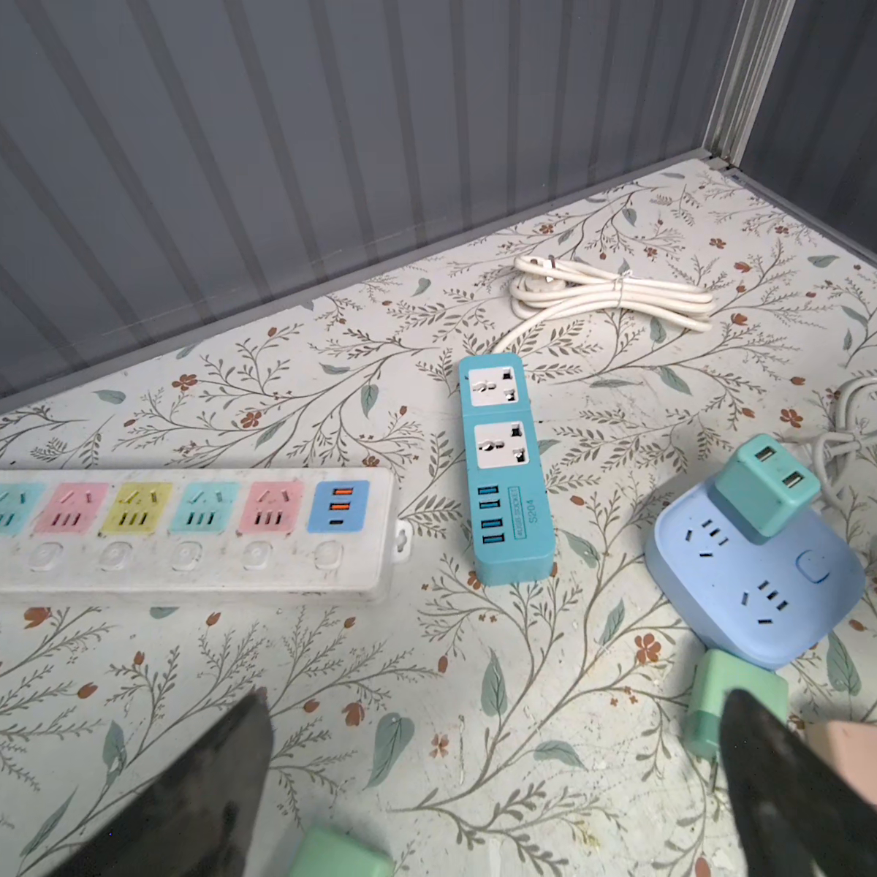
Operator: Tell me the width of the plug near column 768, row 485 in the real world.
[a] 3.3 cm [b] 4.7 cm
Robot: [b]
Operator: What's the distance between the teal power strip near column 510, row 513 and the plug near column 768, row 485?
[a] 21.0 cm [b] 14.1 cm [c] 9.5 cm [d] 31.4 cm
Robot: [b]
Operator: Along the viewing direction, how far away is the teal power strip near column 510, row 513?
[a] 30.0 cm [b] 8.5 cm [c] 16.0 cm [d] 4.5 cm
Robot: [a]
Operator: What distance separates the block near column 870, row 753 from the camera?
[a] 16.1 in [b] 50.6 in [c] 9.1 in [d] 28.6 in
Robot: [c]
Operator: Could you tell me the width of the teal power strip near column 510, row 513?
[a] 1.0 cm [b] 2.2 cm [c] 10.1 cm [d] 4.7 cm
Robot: [d]
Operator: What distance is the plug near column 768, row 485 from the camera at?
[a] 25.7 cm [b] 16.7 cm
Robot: [a]
